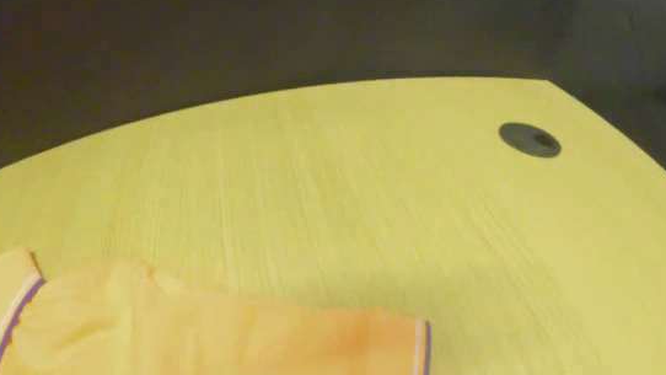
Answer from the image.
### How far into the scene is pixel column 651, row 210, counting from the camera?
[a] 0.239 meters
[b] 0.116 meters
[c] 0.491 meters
a

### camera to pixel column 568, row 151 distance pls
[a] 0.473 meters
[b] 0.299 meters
b

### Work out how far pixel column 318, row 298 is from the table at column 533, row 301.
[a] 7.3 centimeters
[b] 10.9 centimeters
b

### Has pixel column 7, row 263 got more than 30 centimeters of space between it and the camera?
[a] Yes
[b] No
b

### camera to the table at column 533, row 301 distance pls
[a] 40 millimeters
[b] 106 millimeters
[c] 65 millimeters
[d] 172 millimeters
d

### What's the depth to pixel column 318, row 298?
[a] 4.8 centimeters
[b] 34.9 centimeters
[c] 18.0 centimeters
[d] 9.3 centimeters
c

